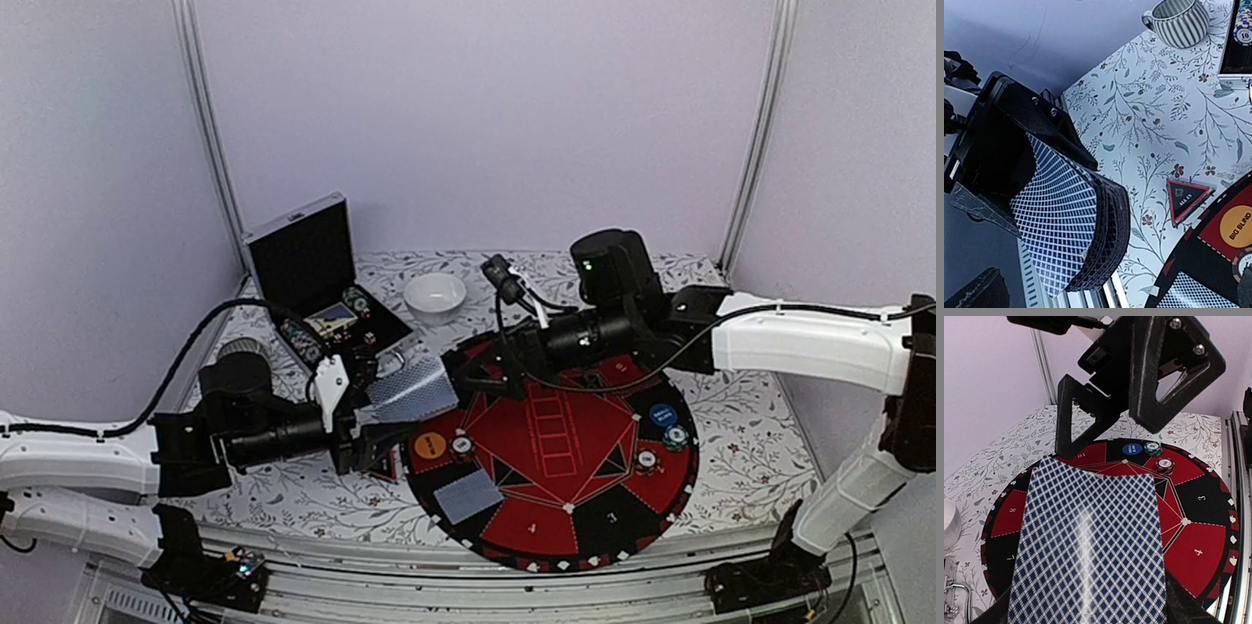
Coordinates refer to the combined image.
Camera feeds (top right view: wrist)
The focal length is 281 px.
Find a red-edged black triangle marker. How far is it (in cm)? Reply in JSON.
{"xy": [1186, 199], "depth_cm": 33.1}
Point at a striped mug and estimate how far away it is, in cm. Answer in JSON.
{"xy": [1177, 20], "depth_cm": 42.5}
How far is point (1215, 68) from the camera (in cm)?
42.5
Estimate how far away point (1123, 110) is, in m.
0.491
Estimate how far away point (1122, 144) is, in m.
0.449
